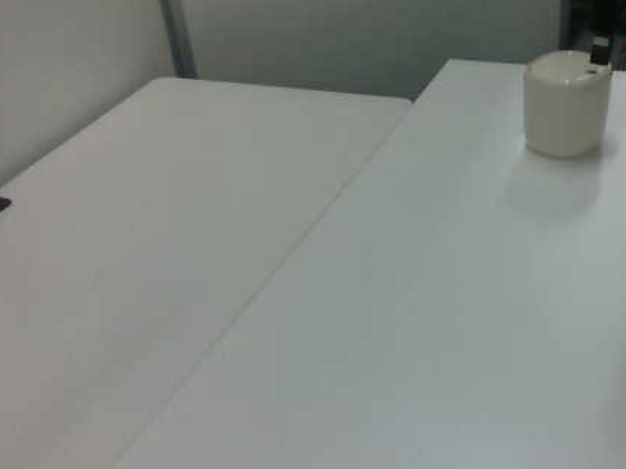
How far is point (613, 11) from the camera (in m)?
0.963
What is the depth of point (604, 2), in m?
0.964
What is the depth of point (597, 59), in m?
1.019
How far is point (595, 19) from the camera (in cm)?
97.5
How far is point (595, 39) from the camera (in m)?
1.012
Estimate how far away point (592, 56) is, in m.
1.026
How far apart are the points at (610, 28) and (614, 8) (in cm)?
2.2
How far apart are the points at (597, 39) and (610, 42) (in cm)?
1.6
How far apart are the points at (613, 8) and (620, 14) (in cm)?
3.2
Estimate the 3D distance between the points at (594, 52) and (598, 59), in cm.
1.1
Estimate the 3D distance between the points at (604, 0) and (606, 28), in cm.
2.9
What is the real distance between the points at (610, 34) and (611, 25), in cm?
1.0
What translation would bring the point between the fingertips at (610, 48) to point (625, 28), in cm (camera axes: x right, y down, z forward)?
2.3, -3.0, 2.3
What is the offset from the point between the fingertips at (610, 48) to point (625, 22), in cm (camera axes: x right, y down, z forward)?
2.2, -3.6, 1.9
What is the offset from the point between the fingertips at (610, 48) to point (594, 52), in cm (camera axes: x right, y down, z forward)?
-2.8, 1.7, -4.1
